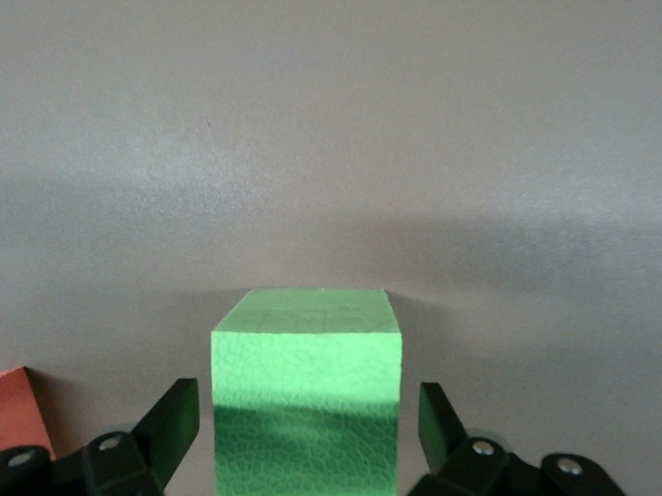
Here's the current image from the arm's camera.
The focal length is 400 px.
Could you tell me how far apart point 334,197 and the orange cube located at 20,407 really are?
A) 175 mm B) 286 mm C) 107 mm
=> A
Please determine how far apart the green foam cube located at 305,397 and point 32,350 are.
A) 233 mm B) 94 mm C) 148 mm
=> C
Where along the depth axis is the green foam cube located at 305,397, counting from the camera?
A) 231 mm B) 70 mm C) 127 mm
=> C
